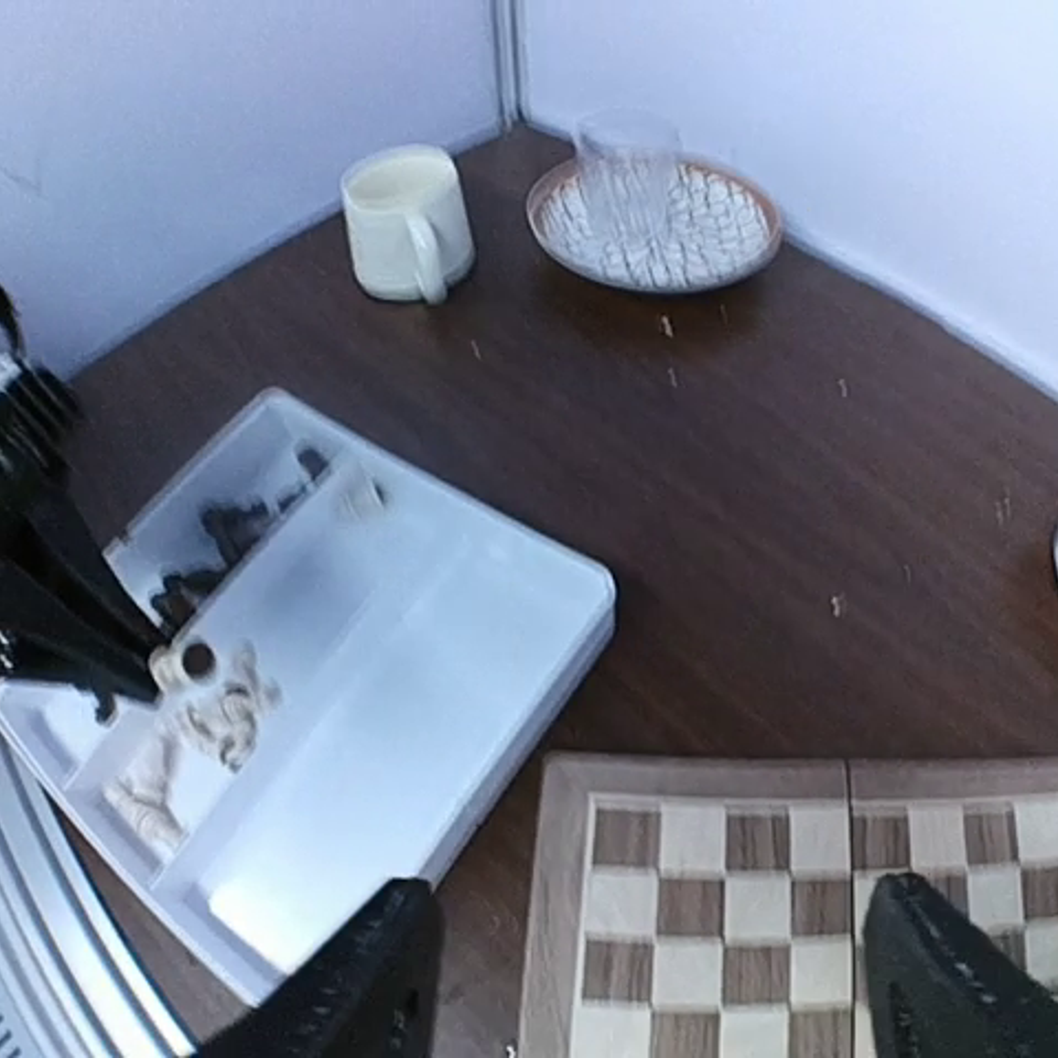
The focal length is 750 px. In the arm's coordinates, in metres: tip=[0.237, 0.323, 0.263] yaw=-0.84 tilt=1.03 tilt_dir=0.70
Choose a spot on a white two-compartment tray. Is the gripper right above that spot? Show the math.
White two-compartment tray: pixel (422, 633)
Where the gripper would land: (630, 968)
Error right in the image ~ -0.111 m
Error up in the image ~ 0.171 m
Image right, in the arm's axes = (cos(yaw), sin(yaw)) = (cos(-0.84), sin(-0.84)) = (0.667, -0.745)
Image up, in the arm's axes = (-sin(yaw), cos(yaw)) = (0.745, 0.667)
Move = error right * image right + error up * image up = -0.111 * (0.667, -0.745) + 0.171 * (0.745, 0.667) = (0.053, 0.197) m
Target = tip + move = (0.237, 0.323) + (0.053, 0.197) = (0.290, 0.520) m
Length of the move = sqrt(0.053**2 + 0.197**2) = 0.204 m
Lined up (within 0.02 m)? 0.204 >= 0.02, so no
